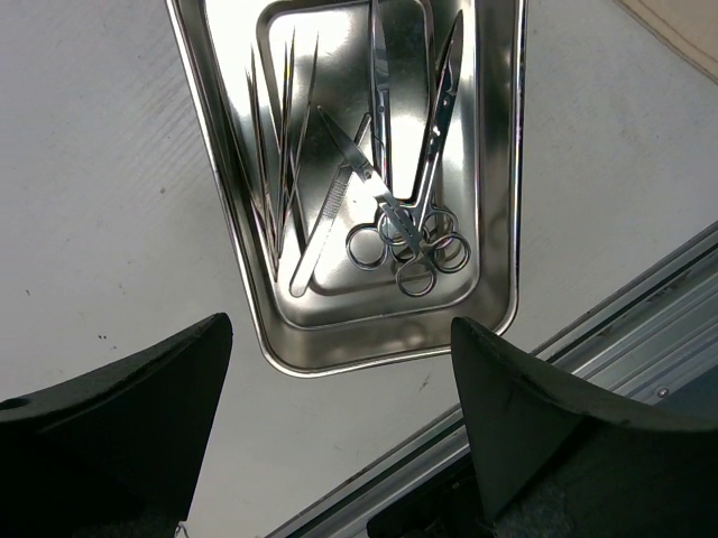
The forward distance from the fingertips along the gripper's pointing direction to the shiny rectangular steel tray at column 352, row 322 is 8.7 centimeters.
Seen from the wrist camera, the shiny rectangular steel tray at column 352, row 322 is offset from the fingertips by 0.1 centimeters right.
